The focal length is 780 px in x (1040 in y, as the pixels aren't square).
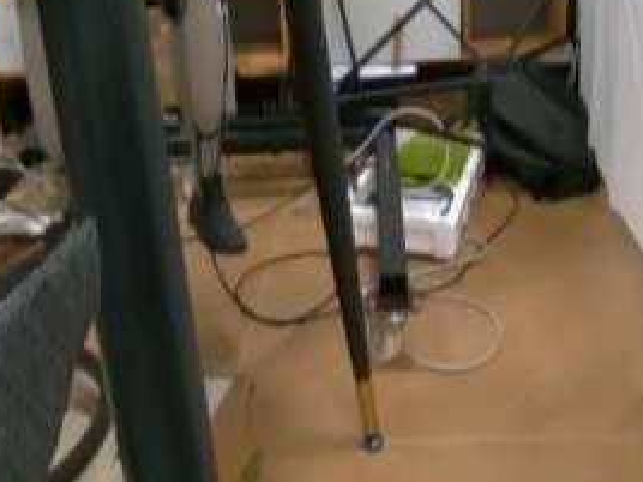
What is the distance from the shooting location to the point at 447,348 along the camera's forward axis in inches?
56.47

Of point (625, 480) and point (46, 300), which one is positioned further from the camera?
point (625, 480)

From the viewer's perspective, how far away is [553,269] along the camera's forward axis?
1.629m

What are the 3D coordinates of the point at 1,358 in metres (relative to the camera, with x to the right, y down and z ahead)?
(-0.036, 0.010, 0.089)

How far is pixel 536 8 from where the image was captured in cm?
230.0

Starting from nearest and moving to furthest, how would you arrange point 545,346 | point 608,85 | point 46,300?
point 46,300
point 545,346
point 608,85

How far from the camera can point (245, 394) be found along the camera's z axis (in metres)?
1.005

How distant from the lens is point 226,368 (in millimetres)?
1454

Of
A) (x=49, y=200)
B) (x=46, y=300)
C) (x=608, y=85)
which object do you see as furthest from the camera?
(x=49, y=200)

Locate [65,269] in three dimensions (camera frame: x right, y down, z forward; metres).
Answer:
(-0.035, 0.003, 0.109)

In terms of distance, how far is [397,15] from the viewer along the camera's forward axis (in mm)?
2330

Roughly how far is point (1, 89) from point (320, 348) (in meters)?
1.534

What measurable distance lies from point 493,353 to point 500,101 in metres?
0.726

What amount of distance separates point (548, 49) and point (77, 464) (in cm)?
208.2

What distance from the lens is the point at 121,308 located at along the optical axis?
0.377 m

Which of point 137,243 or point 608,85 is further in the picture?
point 608,85

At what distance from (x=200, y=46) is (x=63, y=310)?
127.1 centimetres

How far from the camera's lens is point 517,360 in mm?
1385

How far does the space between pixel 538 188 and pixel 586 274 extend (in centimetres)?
37.4

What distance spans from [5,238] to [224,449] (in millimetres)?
1203

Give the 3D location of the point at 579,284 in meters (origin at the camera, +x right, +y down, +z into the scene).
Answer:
(0.532, 0.066, 1.581)

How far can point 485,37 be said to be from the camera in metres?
2.363

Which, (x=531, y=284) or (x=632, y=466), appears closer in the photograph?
(x=632, y=466)
